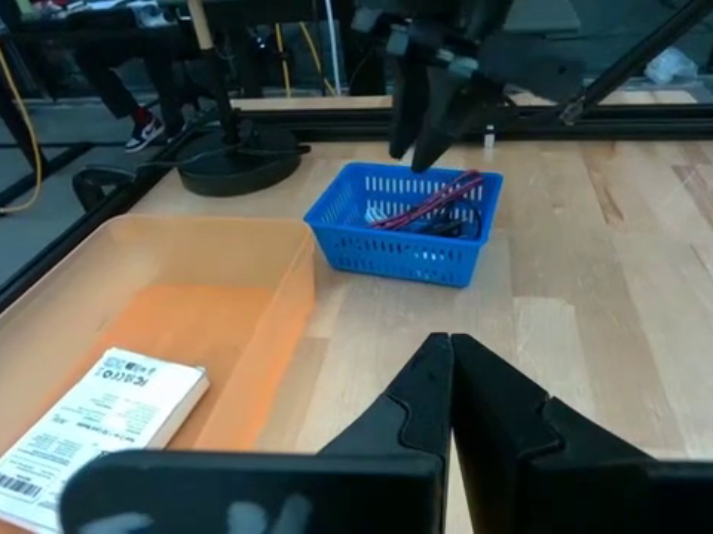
1. How much farther into the scene does the point at column 49, row 159 lie than the point at column 452, row 177 in centimetres?
~257.4 centimeters
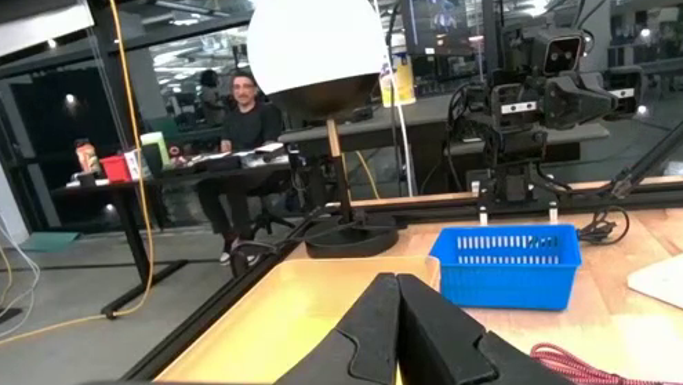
2. How much farther into the scene does the point at column 160, row 43 lie than the point at column 675, row 10 in centimetres?
~69.2 centimeters
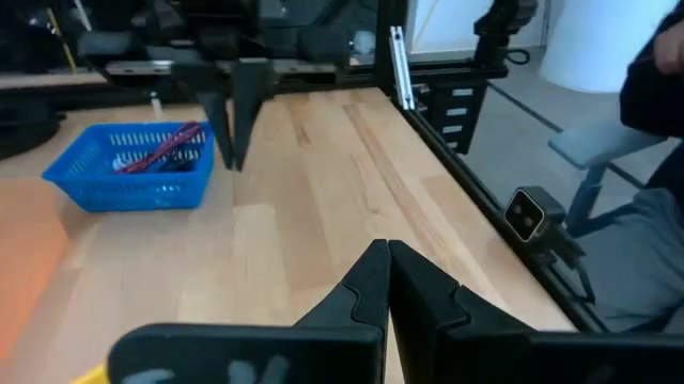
3. How much farther into the scene does the point at column 565, row 57 lie than the point at column 430, row 185 in centimetres?
~220.0 centimeters
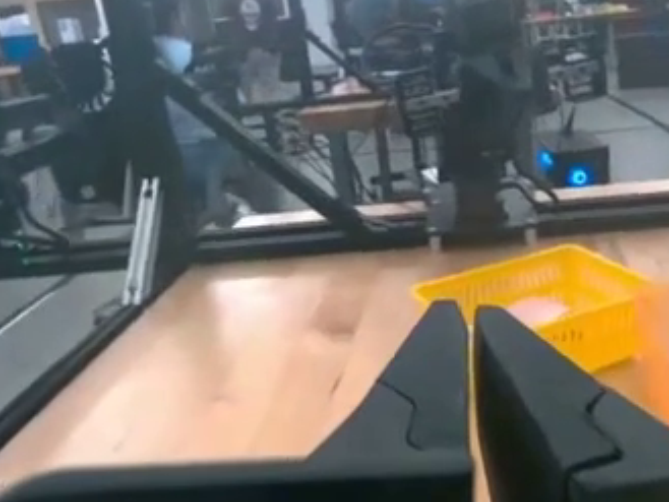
4. How much farther into the scene does the point at column 295, row 281 lie than the point at column 621, row 309 in centimetres?
~28.2 centimeters
